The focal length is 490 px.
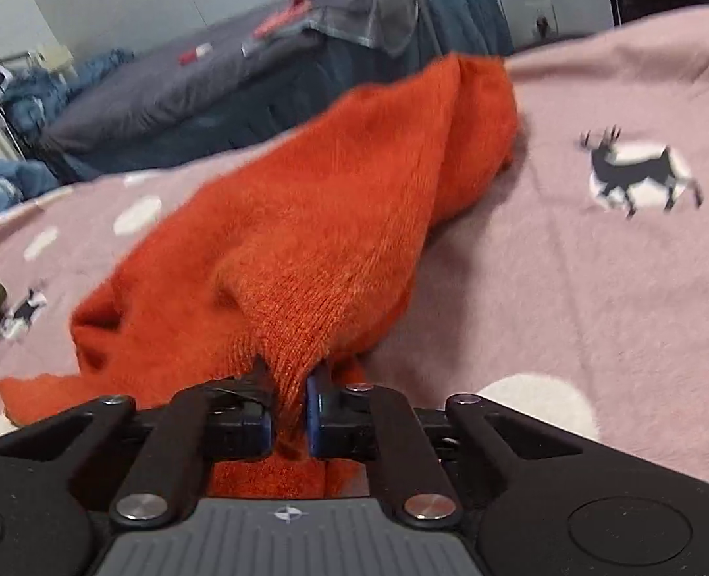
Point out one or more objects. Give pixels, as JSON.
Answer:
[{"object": "sweater", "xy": [322, 236]}]

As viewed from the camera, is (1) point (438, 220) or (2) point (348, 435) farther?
(1) point (438, 220)

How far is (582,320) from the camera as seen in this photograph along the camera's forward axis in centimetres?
21.0

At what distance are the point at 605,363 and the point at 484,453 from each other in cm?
14.5

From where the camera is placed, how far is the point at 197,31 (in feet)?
5.055

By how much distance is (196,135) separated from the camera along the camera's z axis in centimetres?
106.4

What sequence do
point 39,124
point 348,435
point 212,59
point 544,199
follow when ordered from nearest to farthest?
point 348,435 < point 544,199 < point 212,59 < point 39,124

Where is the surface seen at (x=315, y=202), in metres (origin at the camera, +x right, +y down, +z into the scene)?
(-0.017, -0.038, 0.214)

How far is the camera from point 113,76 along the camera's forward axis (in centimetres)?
161.5

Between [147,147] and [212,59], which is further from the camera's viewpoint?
[147,147]

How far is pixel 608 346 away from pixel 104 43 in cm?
245.8

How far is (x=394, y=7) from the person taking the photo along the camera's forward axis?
0.752 m

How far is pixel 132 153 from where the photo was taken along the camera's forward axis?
1.203 m

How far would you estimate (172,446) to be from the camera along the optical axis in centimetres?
7.1

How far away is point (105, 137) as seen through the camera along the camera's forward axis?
1211 mm

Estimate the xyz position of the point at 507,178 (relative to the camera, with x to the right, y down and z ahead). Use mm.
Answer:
(101, -69, 301)

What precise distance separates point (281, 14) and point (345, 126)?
723 millimetres

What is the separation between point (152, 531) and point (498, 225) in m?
0.259
